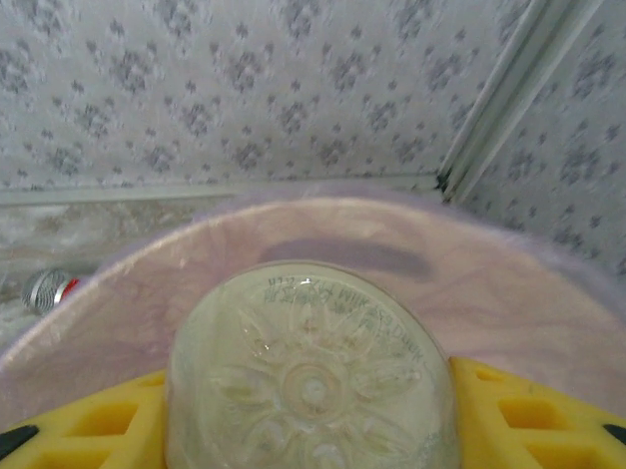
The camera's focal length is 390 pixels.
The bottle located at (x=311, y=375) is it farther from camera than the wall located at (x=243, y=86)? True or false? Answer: false
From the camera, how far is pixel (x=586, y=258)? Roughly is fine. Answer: Approximately 40 cm.
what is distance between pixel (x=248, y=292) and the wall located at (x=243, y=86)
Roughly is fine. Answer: The distance is about 40 cm.
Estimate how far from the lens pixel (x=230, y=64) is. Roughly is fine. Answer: Roughly 41 cm from the viewpoint.
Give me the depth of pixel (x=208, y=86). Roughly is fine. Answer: Its depth is about 43 cm.
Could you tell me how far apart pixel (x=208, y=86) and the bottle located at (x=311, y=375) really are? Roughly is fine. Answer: Approximately 41 cm.
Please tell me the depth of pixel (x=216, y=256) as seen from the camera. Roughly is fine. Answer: 17 cm or so.
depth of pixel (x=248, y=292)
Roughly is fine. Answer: Approximately 9 cm.
